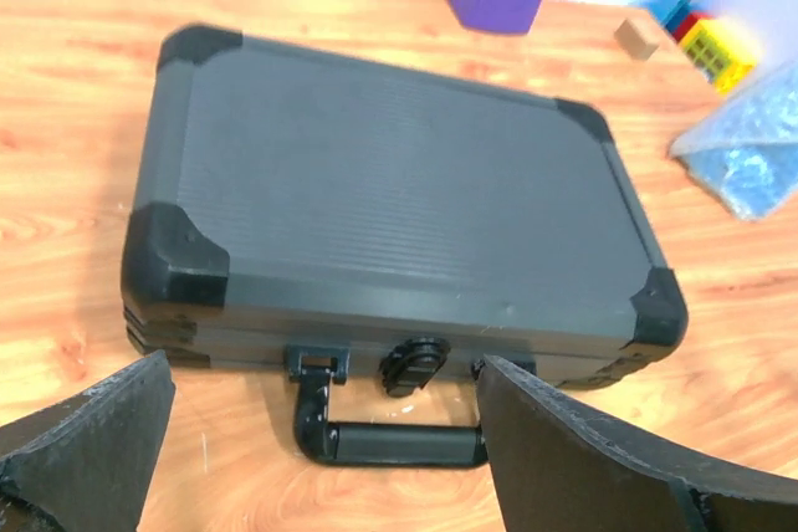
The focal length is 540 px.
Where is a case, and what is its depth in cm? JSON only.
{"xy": [390, 229], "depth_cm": 29.2}
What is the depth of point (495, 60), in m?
0.59
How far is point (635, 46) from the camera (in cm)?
67.6
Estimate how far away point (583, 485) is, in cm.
8.9
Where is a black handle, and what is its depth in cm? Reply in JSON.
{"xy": [343, 444], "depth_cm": 30.6}
